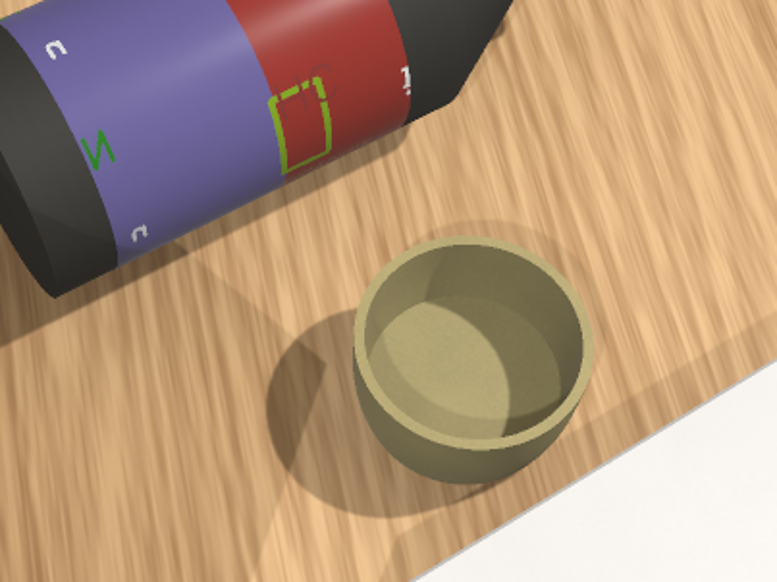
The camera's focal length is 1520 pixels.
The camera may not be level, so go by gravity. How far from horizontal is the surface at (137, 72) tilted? Roughly 20°
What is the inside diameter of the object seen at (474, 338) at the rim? Roughly 1.9 inches
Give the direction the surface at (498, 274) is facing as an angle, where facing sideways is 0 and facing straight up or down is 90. Roughly 3°
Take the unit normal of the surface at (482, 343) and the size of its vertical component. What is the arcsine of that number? Roughly 90°
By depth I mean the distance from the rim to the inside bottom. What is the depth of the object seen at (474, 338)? Roughly 0.8 inches
